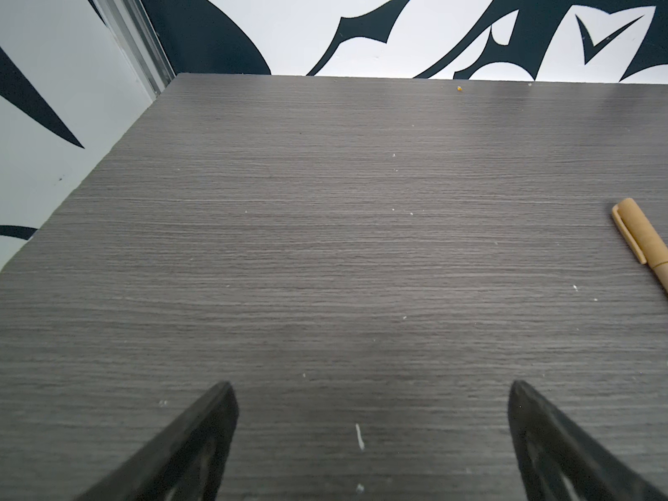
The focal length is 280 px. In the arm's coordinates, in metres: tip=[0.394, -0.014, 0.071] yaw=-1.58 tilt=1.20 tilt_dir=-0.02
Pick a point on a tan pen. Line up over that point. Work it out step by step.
Tan pen: at (637, 230)
Spot straight below the gripper: (364, 435)
Error right in the picture ≈ 0.202 m
Error up in the picture ≈ 0.115 m
Picture right, in the arm's axes = (cos(yaw), sin(yaw)) = (cos(-1.58), sin(-1.58)) = (-0.009, -1.000)
Picture up, in the arm's axes = (-sin(yaw), cos(yaw)) = (1.000, -0.009)
Move = error right * picture right + error up * picture up = 0.202 * (-0.009, -1.000) + 0.115 * (1.000, -0.009) = (0.113, -0.203) m
New position = tip + move = (0.394, -0.014) + (0.113, -0.203) = (0.507, -0.217) m
Distance to move = sqrt(0.113^2 + (-0.203)^2) = 0.232 m
Already lined up (within 0.02 m)? 0.232 >= 0.02, so no
